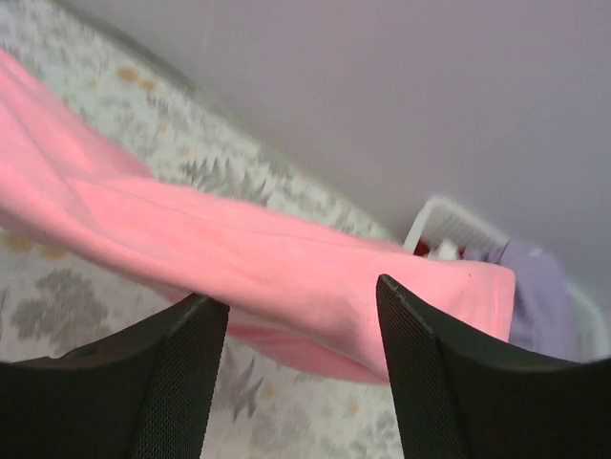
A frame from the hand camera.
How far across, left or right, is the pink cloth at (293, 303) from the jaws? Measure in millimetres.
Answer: left 3 millimeters
